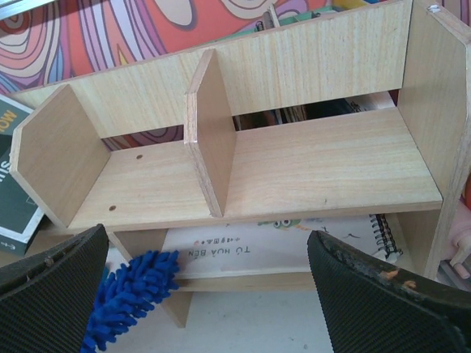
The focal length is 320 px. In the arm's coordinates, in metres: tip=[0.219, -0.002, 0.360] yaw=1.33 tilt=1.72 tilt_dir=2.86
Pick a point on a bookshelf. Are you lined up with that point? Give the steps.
Bookshelf: pixel (400, 159)
Spot straight below the gripper: (252, 339)
Gap right in the image: about 0.152 m
Gap up in the image: about 0.145 m
Image right, in the arm's axes = (cos(yaw), sin(yaw)) = (cos(1.33), sin(1.33)) = (0.238, 0.971)
Image up, in the arm's axes = (-sin(yaw), cos(yaw)) = (-0.971, 0.238)
Move = gap right * image right + gap up * image up = 0.152 * (0.238, 0.971) + 0.145 * (-0.971, 0.238) = (-0.105, 0.182) m
Target = tip + move = (0.219, -0.002) + (-0.105, 0.182) = (0.114, 0.180) m
Length of the move = sqrt((-0.105)^2 + 0.182^2) = 0.210 m
Lined up (within 0.02 m)? 0.210 >= 0.02, so no
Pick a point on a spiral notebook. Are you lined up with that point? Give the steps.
Spiral notebook: pixel (233, 250)
Spot straight below the gripper: (252, 339)
Gap right in the image: about -0.031 m
Gap up in the image: about 0.167 m
Image right, in the arm's axes = (cos(yaw), sin(yaw)) = (cos(1.33), sin(1.33)) = (0.238, 0.971)
Image up, in the arm's axes = (-sin(yaw), cos(yaw)) = (-0.971, 0.238)
Move = gap right * image right + gap up * image up = -0.031 * (0.238, 0.971) + 0.167 * (-0.971, 0.238) = (-0.170, 0.010) m
Target = tip + move = (0.219, -0.002) + (-0.170, 0.010) = (0.049, 0.008) m
Length of the move = sqrt((-0.170)^2 + 0.010^2) = 0.170 m
Lined up (within 0.02 m)? 0.170 >= 0.02, so no
